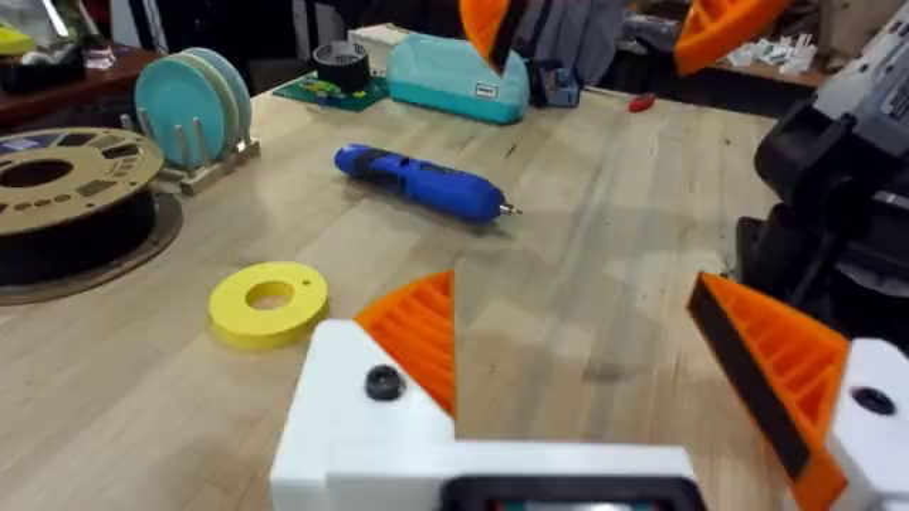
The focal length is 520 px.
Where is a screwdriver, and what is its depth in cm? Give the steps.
Location: (419, 173)
Edges: (415, 204), (430, 162)
Size in pixels = √((430 − 415)² + (204 − 162)²) = 45 px
Physical size ≈ 4.6 cm
Depth = focal length × physical size ÷ size in pixels = 520 × 4.6 ÷ 45 = 53.2 cm
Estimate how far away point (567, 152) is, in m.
0.694
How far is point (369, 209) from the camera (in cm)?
54.8
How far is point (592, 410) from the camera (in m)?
0.348
